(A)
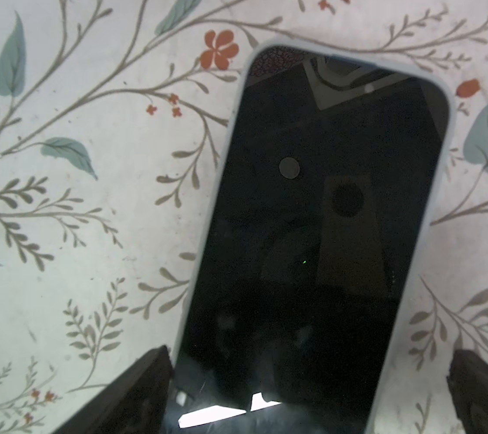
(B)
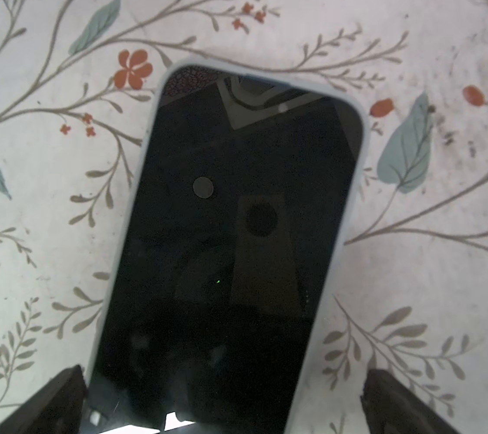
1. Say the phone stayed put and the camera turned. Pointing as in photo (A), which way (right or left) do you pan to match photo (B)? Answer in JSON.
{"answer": "right"}
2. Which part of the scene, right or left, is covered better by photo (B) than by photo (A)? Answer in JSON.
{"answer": "right"}
